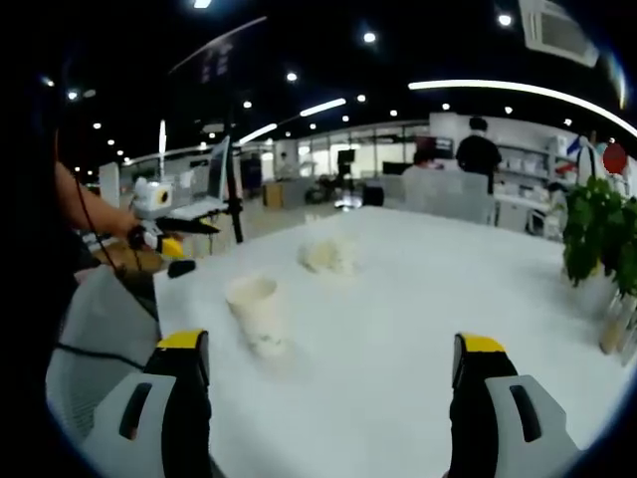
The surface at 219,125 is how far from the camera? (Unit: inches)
171.0 in

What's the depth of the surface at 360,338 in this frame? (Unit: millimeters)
293 mm

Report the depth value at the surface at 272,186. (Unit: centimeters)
519.3 cm

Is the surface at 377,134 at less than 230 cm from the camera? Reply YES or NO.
NO

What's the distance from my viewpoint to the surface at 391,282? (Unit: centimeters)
44.1 cm

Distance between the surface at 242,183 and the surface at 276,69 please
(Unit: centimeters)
354.9 cm

